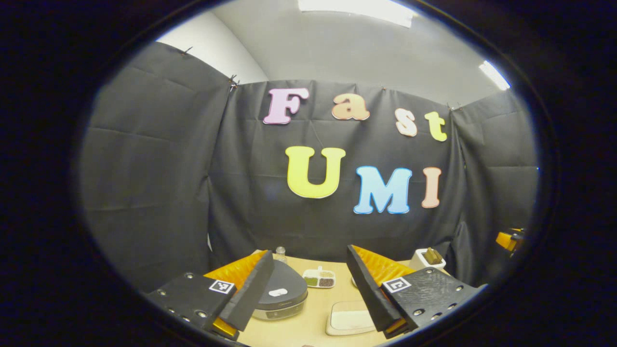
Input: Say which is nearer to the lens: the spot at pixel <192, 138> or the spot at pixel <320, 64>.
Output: In this photo, of the spot at pixel <192, 138> and the spot at pixel <320, 64>, the one closer to the camera is the spot at pixel <192, 138>.
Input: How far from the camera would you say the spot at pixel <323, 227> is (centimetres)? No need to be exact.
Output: The distance between the lens and the spot at pixel <323, 227> is 92 cm.
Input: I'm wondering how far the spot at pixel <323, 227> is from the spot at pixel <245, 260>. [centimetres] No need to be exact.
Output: The vector from the spot at pixel <245, 260> to the spot at pixel <323, 227> has a length of 87 cm.
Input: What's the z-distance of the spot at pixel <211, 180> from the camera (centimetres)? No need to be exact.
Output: In camera coordinates, the spot at pixel <211, 180> has a depth of 96 cm.
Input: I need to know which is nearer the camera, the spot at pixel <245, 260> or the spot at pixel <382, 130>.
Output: Between the spot at pixel <245, 260> and the spot at pixel <382, 130>, the one more in the foreground is the spot at pixel <245, 260>.
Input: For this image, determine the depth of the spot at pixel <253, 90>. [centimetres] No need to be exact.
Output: Looking through the camera, the spot at pixel <253, 90> is about 100 cm away.
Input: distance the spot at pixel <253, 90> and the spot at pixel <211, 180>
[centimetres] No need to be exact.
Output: The straight-line distance between the spot at pixel <253, 90> and the spot at pixel <211, 180> is 85 cm.
